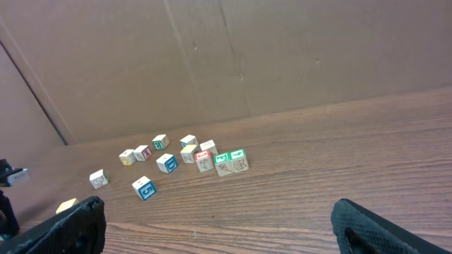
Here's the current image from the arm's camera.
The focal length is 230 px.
Tell me how wide the blue-edged cube at 143,186 is. Use inches. Answer: About 1.2 inches.
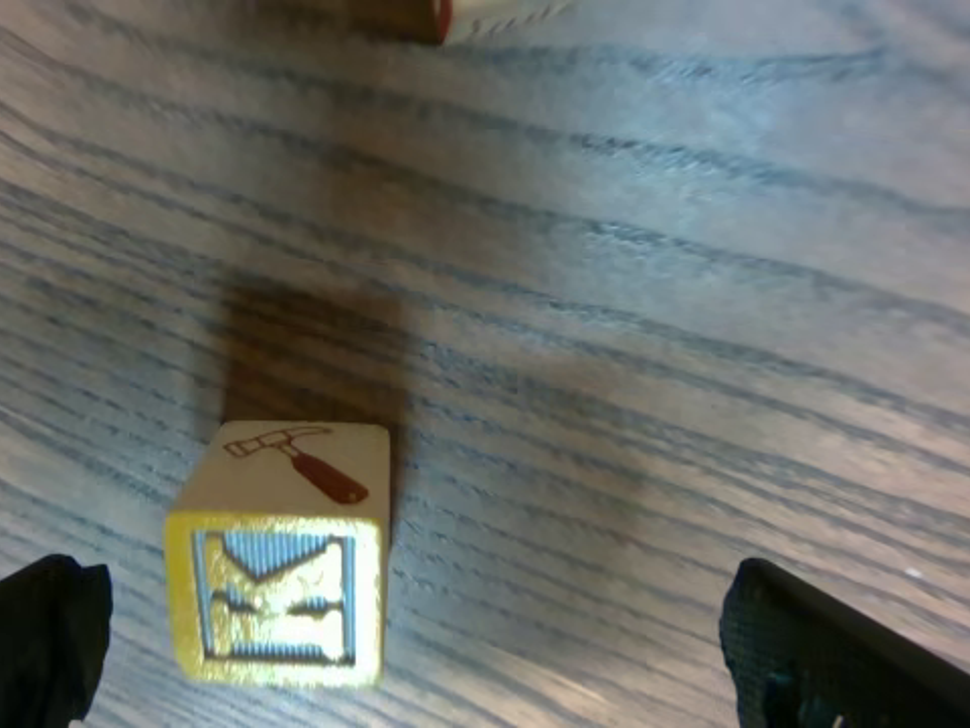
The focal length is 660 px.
Tell me how wide the yellow cube at 277,518 is. Use inches. Answer: About 1.2 inches.
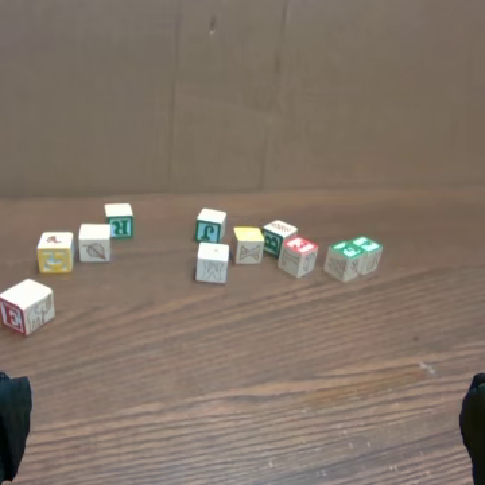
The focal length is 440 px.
Tell me how wide the whitish cube at 26,302 is. Use inches. Answer: About 1.8 inches.
